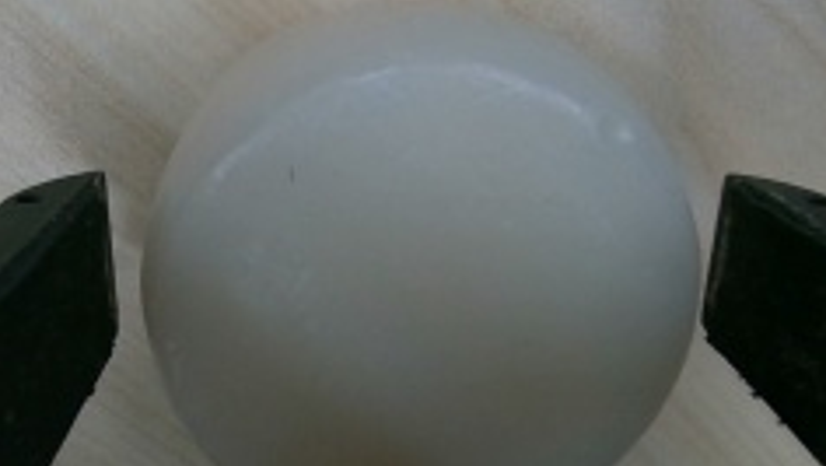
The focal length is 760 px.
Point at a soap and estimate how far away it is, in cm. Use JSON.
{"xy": [421, 271], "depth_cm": 7.9}
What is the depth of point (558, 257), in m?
0.079
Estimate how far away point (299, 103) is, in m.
0.076
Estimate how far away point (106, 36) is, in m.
0.108
